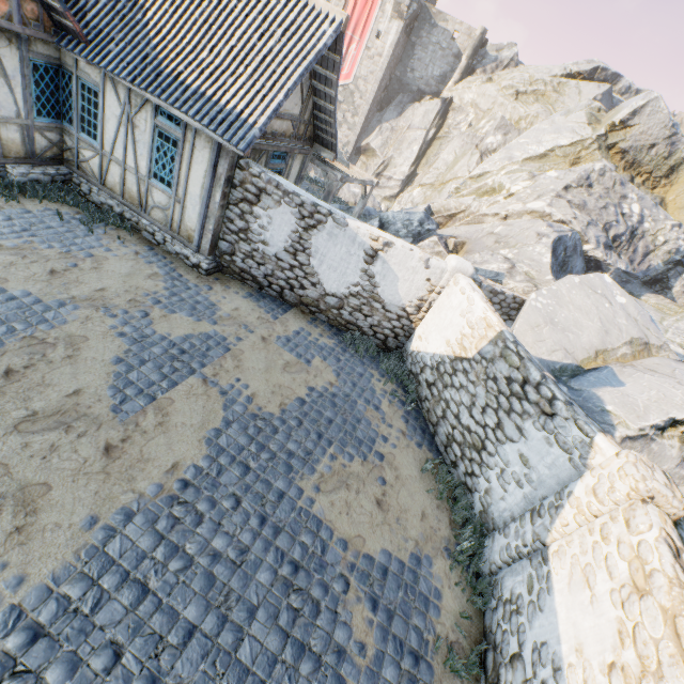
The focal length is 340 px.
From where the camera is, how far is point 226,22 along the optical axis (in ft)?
25.0

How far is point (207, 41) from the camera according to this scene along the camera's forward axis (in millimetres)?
7562

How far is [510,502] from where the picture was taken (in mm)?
6211

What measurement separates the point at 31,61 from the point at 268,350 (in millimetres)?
8593

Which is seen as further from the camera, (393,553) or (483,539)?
(483,539)

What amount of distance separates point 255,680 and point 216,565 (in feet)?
4.18

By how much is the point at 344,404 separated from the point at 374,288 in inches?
132

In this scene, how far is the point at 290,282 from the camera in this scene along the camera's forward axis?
9.57 metres

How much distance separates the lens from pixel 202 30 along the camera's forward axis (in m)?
7.64

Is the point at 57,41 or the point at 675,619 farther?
the point at 57,41

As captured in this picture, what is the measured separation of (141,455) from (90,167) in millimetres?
8671

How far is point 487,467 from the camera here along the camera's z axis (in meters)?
6.78

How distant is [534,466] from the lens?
5934mm

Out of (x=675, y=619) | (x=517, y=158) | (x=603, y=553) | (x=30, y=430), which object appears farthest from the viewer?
(x=517, y=158)

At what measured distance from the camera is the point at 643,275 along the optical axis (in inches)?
658

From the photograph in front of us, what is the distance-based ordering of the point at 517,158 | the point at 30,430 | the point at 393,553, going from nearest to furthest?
the point at 30,430, the point at 393,553, the point at 517,158

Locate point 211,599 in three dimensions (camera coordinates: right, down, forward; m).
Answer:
(-1.61, 3.16, 4.21)

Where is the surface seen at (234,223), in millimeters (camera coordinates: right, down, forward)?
(-2780, -3057, 8852)

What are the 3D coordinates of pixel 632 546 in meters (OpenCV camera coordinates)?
(3.40, 2.40, 4.01)

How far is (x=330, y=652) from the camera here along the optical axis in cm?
431

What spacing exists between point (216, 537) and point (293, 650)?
5.44ft

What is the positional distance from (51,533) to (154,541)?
1117mm
